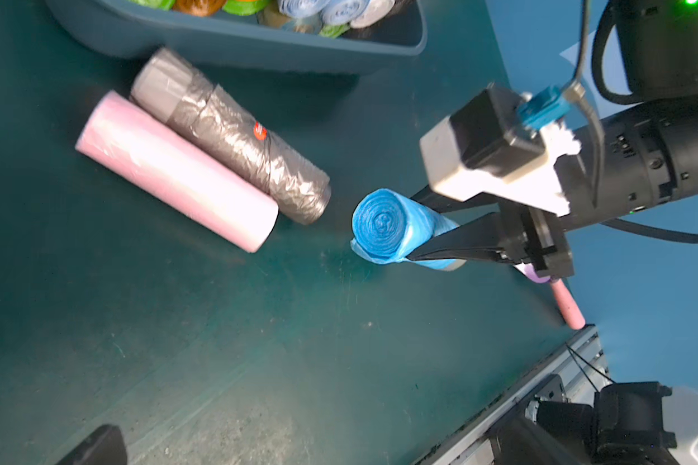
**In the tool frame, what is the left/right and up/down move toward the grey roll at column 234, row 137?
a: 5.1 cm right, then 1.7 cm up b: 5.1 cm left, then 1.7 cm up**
b

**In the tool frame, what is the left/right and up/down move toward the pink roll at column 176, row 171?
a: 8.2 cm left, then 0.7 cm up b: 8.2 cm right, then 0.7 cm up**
a

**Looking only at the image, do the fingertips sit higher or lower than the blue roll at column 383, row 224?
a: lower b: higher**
a

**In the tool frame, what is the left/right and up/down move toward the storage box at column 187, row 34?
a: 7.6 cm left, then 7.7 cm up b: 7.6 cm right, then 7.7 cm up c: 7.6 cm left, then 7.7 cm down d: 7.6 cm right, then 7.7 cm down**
a

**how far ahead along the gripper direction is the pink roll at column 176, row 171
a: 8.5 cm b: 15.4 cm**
b

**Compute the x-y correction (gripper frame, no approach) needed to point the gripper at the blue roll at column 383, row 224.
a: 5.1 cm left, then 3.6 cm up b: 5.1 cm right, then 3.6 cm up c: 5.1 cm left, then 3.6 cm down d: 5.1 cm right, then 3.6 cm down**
d

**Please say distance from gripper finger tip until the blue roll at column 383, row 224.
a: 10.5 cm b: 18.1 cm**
b

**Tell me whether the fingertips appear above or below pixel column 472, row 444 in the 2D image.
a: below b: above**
b

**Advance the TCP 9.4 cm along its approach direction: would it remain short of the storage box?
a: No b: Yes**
b

